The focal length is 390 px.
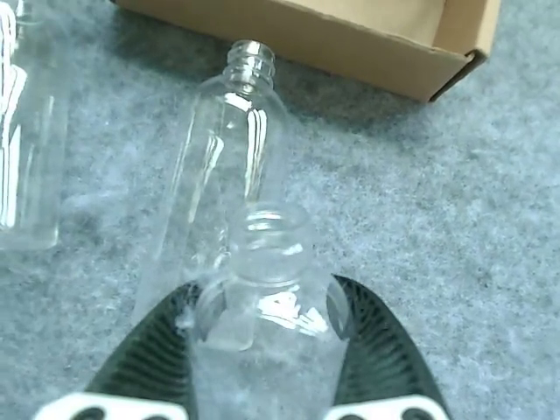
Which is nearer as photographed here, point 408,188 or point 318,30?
point 318,30

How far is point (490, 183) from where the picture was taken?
0.586ft

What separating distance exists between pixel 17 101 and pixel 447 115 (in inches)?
7.40

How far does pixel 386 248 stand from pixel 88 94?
14.4 centimetres

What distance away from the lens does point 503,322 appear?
16.8cm

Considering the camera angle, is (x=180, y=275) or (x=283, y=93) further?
(x=283, y=93)

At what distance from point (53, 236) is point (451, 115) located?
0.179 metres

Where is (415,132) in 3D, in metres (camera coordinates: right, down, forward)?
(0.057, -0.035, 0.180)

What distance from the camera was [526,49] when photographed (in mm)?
192

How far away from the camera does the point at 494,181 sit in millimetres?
179

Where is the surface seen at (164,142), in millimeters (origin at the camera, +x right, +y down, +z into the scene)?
(-54, -29, 169)

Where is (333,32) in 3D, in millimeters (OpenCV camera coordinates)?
(17, -67, 150)

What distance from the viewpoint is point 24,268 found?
15.5 cm

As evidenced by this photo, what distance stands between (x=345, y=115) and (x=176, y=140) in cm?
7.5

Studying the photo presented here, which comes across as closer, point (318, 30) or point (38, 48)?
point (318, 30)

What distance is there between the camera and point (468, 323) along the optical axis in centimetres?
16.7

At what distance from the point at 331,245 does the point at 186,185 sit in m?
0.066

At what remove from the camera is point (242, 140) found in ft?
0.533

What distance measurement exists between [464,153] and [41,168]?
7.17 inches

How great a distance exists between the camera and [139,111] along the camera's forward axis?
0.558 ft

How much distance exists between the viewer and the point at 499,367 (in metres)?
0.165
